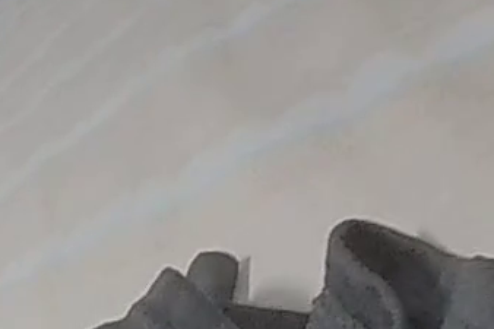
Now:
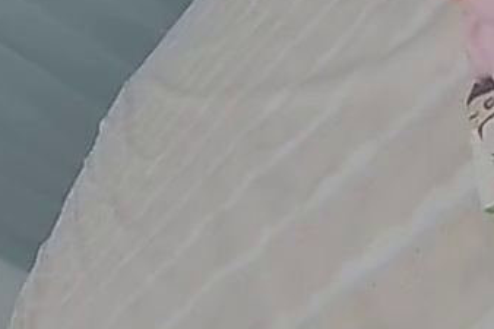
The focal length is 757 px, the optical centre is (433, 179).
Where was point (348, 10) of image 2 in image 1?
out of view
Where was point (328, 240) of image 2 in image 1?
out of view
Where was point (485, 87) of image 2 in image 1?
out of view
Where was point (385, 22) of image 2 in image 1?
out of view
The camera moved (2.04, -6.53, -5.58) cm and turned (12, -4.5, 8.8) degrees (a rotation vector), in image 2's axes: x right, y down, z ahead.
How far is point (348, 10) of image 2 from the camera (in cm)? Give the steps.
Match in image 1: out of view, so can't triangulate
Estimated depth ≈ 54.1 cm
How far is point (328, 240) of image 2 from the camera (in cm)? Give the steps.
Match in image 1: out of view, so can't triangulate
Estimated depth ≈ 37.3 cm
